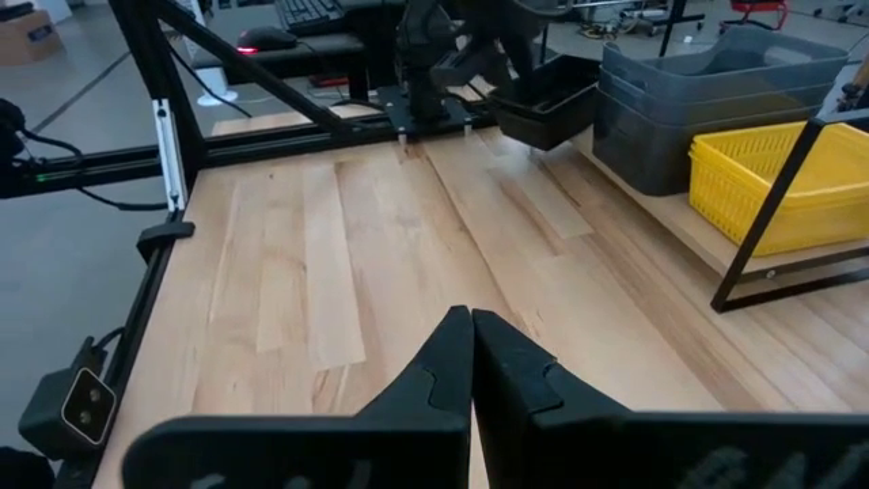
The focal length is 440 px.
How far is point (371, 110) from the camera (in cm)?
76.5
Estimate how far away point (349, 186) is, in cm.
59.2
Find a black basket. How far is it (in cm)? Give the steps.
Location: (545, 120)
Edges: (535, 69), (571, 136)
Size in the image = √((571 - 535)² + (136 - 69)²) = 76 px
True size ≈ 9.5 cm
Distance from the camera = focal length × true size / size in the image = 440 × 9.5 / 76 = 55.0 cm
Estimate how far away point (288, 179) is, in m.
0.614
